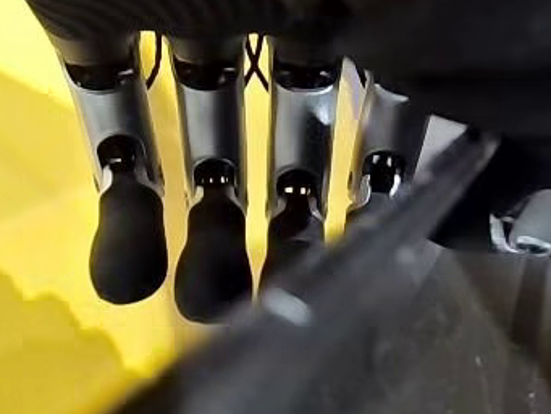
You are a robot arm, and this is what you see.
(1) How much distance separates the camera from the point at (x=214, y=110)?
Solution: 0.130 metres
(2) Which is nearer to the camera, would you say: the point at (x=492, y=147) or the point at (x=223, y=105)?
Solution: the point at (x=492, y=147)
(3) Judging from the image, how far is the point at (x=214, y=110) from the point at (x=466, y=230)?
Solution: 0.066 metres
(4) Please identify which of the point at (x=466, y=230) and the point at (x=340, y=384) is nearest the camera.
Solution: the point at (x=466, y=230)
